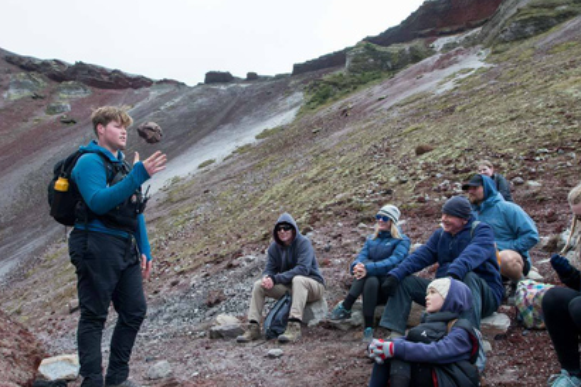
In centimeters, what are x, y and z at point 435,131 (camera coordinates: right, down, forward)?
(513, -219, 1772)

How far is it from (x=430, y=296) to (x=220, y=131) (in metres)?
40.2

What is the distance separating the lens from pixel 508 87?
20943 mm

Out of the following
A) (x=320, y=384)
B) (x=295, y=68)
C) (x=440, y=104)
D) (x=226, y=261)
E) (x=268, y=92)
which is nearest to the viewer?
(x=320, y=384)

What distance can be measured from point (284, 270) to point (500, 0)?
2162 inches

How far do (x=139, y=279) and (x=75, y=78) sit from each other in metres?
66.7

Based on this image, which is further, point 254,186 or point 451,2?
point 451,2

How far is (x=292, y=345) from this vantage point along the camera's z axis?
6566mm

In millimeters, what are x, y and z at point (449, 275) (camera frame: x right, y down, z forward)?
(1752, 905, 5494)

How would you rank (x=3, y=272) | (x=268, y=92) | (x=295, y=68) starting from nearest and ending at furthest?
(x=3, y=272) < (x=268, y=92) < (x=295, y=68)

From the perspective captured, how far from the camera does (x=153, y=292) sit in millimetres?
10935

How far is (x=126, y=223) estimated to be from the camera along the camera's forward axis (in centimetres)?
470

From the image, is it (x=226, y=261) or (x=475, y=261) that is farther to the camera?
(x=226, y=261)

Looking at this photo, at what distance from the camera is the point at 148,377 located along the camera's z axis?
6.08m

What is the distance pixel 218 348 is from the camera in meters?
6.97

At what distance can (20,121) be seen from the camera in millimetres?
46707

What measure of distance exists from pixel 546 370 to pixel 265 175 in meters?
17.4

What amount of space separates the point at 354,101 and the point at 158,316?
28.6 metres

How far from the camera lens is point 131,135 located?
4265cm

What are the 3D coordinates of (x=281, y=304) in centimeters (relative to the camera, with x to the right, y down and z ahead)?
(-13, 155, 704)

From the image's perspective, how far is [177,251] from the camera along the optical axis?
1421cm

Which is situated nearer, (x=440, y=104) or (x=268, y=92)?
(x=440, y=104)

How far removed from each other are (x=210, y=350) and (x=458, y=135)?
11.8m
